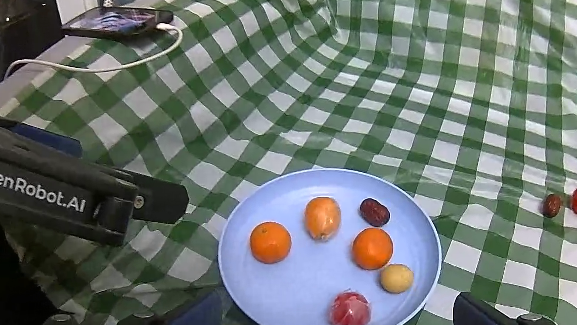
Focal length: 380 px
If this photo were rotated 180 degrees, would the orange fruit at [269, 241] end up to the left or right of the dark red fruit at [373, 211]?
right

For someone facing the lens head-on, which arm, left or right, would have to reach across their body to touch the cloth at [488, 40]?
right

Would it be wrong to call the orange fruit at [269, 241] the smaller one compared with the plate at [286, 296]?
no

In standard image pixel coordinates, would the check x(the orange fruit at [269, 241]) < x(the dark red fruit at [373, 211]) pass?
yes

